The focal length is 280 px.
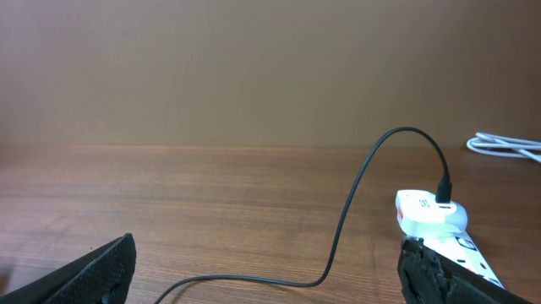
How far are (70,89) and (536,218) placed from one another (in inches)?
36.54

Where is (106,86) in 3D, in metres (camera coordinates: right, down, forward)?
(-0.383, -0.153, 0.645)

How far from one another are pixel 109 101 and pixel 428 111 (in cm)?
71.6

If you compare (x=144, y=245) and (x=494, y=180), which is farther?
(x=494, y=180)

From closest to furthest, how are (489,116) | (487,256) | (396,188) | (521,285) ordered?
(521,285) < (487,256) < (396,188) < (489,116)

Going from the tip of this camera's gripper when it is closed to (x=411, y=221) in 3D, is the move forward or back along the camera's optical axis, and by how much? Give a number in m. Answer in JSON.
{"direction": "forward", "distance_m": 0.219}

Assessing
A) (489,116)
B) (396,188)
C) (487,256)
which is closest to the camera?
(487,256)

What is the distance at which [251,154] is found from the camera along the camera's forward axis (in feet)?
1.979

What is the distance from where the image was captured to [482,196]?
16.38 inches

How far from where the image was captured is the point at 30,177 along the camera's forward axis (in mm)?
572

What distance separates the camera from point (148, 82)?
621 mm

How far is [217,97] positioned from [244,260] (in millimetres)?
384

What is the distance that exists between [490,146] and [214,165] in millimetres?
550

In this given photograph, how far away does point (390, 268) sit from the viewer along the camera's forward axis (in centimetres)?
30.6

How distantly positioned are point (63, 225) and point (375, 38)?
0.613 meters

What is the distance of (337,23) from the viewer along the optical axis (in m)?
0.506

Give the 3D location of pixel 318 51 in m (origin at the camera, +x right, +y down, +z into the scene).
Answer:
(0.098, -0.193, 0.533)

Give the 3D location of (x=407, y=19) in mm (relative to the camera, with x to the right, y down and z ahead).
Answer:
(250, -236, 486)

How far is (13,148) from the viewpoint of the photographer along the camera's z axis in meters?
0.739

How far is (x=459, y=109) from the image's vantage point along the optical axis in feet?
1.759

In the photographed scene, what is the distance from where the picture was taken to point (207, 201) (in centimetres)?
45.0

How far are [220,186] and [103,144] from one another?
0.423 metres

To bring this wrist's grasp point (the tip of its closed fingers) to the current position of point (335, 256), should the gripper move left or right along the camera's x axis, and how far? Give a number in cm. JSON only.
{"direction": "right", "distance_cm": 8.1}

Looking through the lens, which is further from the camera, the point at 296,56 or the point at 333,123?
the point at 333,123

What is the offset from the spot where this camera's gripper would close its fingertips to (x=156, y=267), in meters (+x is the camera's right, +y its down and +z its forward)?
(-0.134, 0.106, 0.234)

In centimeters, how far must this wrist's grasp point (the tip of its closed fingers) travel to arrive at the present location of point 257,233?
28.8
